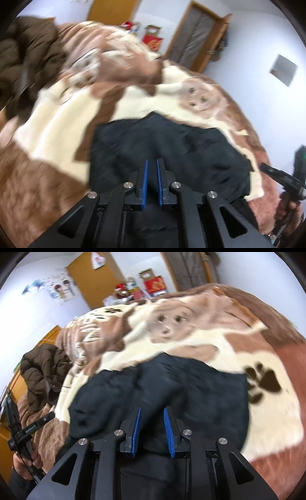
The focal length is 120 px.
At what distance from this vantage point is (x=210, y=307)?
427 mm

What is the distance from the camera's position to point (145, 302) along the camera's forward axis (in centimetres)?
73.7

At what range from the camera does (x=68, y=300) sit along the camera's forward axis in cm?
139.0

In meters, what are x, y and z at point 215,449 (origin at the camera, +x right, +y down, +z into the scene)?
(0.040, 0.046, 0.056)

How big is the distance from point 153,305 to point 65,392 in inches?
25.39

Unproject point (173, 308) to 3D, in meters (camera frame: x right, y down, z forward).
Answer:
(0.091, -0.308, 0.467)

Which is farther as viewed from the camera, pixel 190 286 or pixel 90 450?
pixel 190 286

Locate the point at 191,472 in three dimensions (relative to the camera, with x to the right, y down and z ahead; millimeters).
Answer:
(19, 47, 41)

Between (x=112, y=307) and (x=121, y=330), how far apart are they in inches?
12.39

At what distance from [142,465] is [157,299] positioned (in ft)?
3.266

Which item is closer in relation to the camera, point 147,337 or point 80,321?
point 147,337

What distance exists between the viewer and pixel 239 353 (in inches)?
10.71

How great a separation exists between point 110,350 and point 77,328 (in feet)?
1.106

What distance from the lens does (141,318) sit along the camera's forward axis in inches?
20.71

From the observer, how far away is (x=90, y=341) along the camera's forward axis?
58.3cm

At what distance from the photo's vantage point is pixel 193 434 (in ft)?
0.229

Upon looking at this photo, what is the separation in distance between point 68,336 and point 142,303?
59.0cm

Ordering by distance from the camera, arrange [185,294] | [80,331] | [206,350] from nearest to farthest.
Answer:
[206,350] < [80,331] < [185,294]

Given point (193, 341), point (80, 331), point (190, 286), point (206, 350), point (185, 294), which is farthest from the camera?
point (190, 286)

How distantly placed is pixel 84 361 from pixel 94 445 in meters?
0.646

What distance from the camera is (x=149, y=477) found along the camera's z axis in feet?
0.513

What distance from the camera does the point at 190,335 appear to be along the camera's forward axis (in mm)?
412

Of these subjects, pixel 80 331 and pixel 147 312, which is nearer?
pixel 147 312
